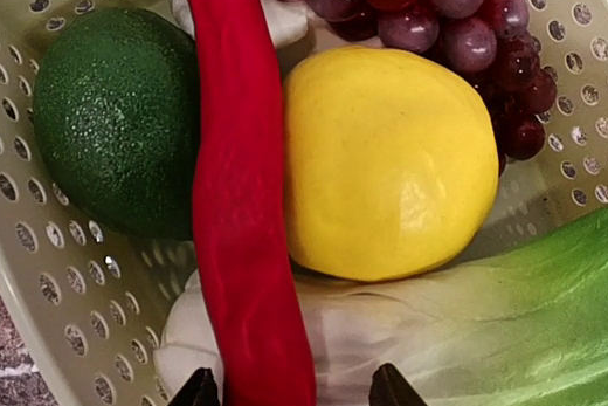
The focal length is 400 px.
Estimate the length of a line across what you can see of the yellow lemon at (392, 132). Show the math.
True size ≈ 6.2 cm
Endpoints: (392, 49), (392, 279)
Size in the image = 279 - 49 = 230 px
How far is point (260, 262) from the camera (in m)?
0.085
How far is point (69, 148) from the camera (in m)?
0.101
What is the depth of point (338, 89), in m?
0.100
